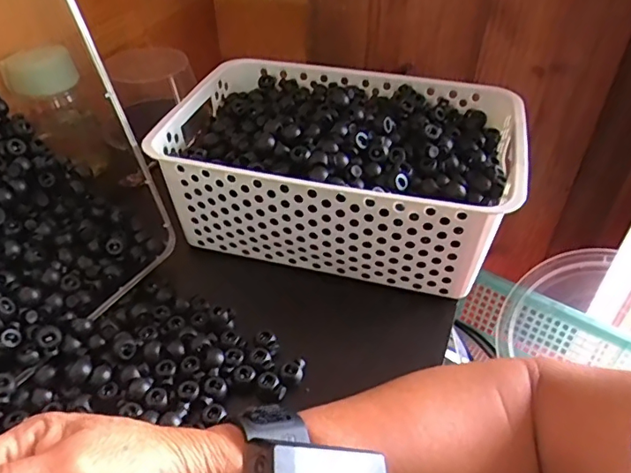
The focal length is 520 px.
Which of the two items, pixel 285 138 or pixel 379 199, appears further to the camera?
pixel 285 138

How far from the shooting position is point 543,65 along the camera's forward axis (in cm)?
67.2

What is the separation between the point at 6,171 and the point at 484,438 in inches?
16.54

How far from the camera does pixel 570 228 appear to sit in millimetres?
1010

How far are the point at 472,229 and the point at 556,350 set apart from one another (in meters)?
0.43

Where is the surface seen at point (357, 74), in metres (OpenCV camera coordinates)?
(0.045, -0.173, 0.558)

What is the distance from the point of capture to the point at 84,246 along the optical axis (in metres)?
0.44

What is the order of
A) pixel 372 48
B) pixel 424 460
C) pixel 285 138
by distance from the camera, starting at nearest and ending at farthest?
pixel 424 460 → pixel 285 138 → pixel 372 48

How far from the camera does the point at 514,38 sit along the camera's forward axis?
679 mm

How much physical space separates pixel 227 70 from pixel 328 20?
174 millimetres

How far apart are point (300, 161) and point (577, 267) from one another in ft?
1.47

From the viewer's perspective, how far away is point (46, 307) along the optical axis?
15.78 inches

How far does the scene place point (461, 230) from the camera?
0.39m

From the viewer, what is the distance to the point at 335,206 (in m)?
0.41

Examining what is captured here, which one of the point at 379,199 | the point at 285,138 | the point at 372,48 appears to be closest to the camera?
the point at 379,199

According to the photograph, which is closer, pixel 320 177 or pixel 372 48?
pixel 320 177

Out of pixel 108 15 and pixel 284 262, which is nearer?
pixel 284 262

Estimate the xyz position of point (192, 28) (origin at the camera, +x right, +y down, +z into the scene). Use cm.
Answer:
(-21.6, -36.6, 91.9)

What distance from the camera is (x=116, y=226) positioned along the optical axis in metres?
0.47

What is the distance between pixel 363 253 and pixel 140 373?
0.20m

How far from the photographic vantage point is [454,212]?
378 mm

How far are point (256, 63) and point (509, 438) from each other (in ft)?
1.45

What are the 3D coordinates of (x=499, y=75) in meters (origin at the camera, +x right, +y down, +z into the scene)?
(0.247, -0.217, 0.703)
